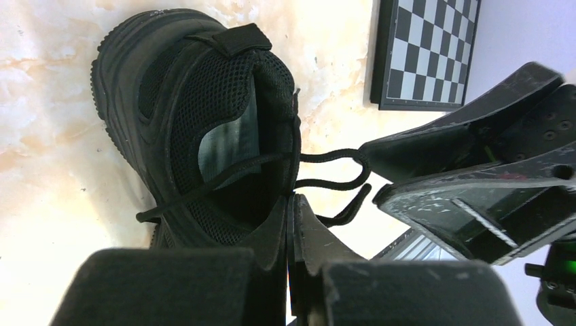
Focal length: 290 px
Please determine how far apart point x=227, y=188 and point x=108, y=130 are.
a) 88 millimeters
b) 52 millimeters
a
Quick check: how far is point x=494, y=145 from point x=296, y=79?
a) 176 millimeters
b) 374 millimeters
a
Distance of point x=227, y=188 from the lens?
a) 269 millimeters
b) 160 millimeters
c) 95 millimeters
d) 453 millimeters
b
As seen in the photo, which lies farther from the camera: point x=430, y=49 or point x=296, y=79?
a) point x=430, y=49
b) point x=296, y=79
a
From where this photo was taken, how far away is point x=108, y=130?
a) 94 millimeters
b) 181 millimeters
b
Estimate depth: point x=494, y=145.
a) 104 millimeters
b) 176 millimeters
b
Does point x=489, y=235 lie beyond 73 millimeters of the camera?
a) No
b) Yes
b
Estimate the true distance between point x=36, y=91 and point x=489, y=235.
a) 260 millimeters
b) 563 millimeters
a
